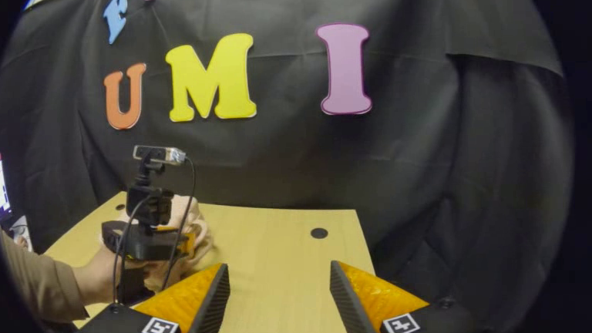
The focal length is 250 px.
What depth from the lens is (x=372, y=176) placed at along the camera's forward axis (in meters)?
0.880

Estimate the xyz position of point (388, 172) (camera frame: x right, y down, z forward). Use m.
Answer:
(0.336, 0.020, 0.873)

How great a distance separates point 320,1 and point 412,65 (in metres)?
0.393

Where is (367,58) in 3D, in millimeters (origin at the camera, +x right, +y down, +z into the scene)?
(238, -402, 741)

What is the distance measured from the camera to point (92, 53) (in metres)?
0.814

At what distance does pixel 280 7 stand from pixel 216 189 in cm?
78.1

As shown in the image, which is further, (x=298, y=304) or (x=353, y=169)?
(x=353, y=169)

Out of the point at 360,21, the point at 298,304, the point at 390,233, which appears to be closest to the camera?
the point at 298,304

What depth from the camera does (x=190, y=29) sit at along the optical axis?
0.740 metres

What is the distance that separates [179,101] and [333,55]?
561mm

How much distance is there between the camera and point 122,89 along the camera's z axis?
857 mm

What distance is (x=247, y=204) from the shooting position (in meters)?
0.942

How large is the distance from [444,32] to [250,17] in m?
0.701

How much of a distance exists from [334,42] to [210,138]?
0.566 meters

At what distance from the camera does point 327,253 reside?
0.712m

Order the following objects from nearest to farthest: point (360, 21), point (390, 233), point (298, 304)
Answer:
1. point (298, 304)
2. point (360, 21)
3. point (390, 233)

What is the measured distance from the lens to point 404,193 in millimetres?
900

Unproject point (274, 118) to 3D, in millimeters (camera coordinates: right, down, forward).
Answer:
(-70, -181, 819)

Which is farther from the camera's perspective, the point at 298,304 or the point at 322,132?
the point at 322,132

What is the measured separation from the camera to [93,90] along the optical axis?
87.2 cm

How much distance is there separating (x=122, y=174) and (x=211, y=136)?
562mm

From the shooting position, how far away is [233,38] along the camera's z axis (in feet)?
2.425

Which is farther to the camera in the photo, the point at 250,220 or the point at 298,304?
the point at 250,220
